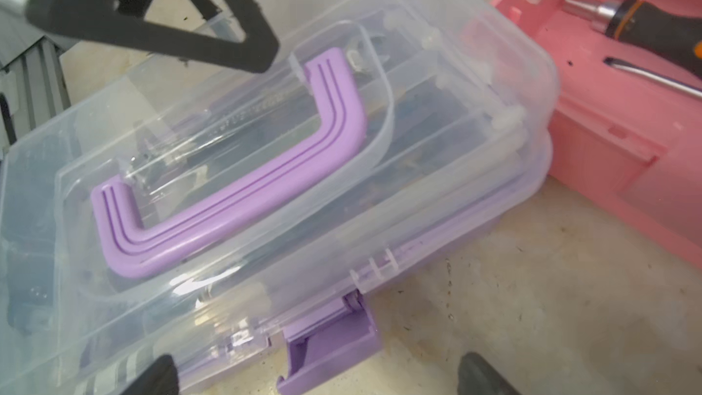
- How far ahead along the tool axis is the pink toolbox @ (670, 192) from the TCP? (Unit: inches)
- 2.2 inches.
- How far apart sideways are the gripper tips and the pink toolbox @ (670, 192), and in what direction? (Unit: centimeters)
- Right 14.5 centimeters.
